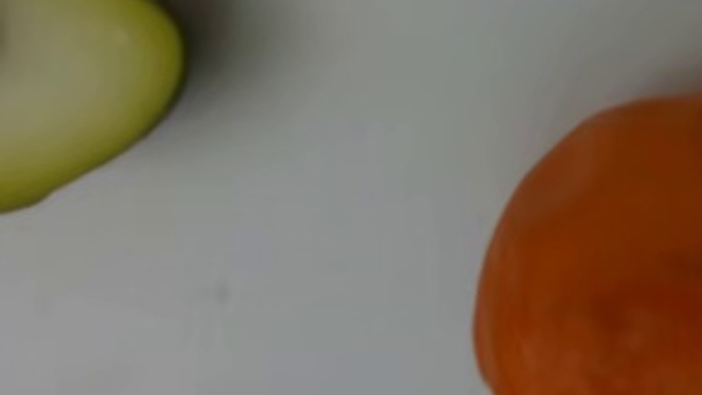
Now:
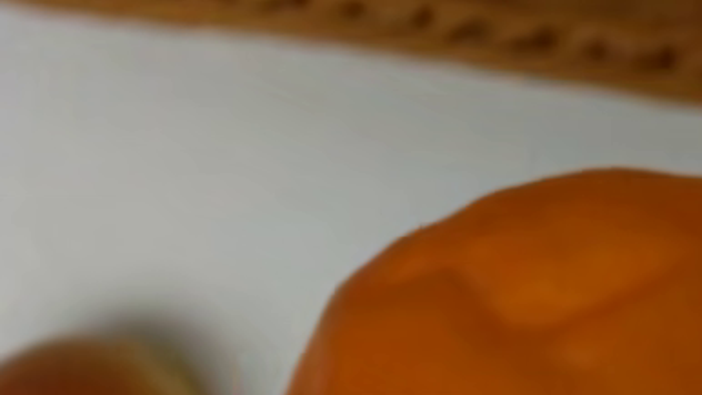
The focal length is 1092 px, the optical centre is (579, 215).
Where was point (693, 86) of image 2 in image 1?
out of view
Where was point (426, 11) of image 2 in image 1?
out of view
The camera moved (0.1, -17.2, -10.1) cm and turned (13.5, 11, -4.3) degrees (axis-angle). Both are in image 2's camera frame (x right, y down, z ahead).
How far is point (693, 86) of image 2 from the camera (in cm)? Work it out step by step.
In image 1: out of view, so can't triangulate
Depth by eye ≈ 22.4 cm
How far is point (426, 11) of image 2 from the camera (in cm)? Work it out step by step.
In image 1: out of view, so can't triangulate
Depth by eye ≈ 22.2 cm
